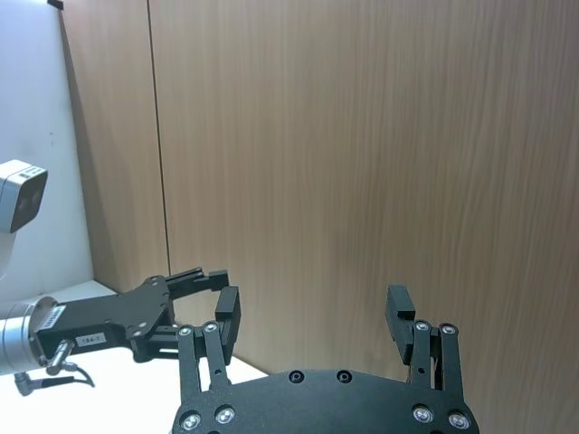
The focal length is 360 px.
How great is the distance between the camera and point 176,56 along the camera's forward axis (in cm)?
57.5

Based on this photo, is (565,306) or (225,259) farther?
(225,259)

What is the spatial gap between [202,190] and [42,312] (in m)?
0.343

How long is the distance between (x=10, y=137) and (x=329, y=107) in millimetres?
723

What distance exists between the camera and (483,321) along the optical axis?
14.27 inches

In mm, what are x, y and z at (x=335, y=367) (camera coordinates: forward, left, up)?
(498, -62, -211)

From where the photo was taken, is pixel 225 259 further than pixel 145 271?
No

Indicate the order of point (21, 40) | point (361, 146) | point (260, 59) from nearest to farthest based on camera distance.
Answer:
1. point (361, 146)
2. point (260, 59)
3. point (21, 40)

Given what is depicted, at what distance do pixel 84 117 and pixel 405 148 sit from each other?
74.4 cm

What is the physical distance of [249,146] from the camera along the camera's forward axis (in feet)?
1.694

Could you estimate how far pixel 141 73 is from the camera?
638 millimetres

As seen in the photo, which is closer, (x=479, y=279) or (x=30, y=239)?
(x=479, y=279)

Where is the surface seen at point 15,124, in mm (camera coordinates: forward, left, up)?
(752, 588, 199)

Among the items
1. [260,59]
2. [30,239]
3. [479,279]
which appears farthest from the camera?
[30,239]

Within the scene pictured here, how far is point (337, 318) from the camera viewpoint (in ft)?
1.569

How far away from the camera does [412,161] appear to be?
37.5 cm

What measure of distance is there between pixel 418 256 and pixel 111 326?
0.307 m

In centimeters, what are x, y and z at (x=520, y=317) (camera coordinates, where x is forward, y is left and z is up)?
(34.0, -22.2, -9.7)

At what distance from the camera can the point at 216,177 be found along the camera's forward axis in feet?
1.880

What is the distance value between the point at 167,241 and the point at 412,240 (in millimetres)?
486

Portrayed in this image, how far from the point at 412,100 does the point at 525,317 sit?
24.0 cm

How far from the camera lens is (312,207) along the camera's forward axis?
468 mm

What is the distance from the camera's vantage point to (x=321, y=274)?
481 mm
